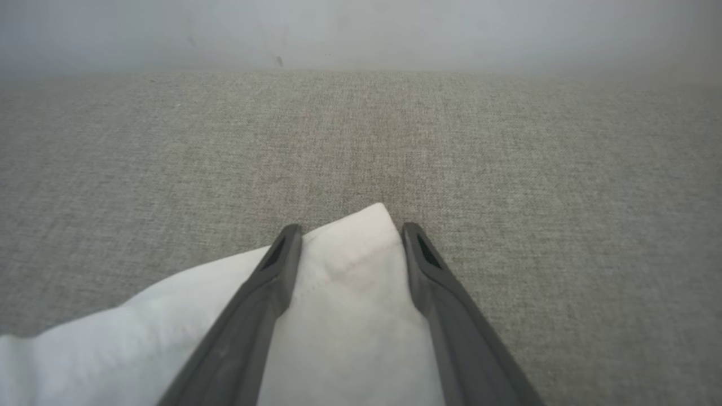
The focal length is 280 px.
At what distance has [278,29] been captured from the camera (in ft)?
0.766

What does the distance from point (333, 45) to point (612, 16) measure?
229 millimetres

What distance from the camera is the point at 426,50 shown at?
0.244 meters

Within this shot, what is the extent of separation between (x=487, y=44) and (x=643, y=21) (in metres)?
0.123

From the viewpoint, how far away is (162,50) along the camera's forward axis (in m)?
0.253

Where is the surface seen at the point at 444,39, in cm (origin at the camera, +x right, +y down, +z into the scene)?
(7.1, -15.8, 23.5)

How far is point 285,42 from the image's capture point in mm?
244

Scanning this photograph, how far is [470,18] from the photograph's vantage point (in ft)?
0.718

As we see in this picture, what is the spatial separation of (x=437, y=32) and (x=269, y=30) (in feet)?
0.471

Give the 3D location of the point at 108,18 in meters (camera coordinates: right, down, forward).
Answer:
(-0.220, -0.179, 0.225)

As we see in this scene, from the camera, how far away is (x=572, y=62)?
0.245 m

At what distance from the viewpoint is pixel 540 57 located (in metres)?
0.243

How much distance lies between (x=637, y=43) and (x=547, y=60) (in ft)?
0.242

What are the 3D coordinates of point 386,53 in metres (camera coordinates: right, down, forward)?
(0.023, -0.154, 0.247)

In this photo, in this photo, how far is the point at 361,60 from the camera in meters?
0.255

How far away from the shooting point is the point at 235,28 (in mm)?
234

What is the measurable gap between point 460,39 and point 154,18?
263 mm
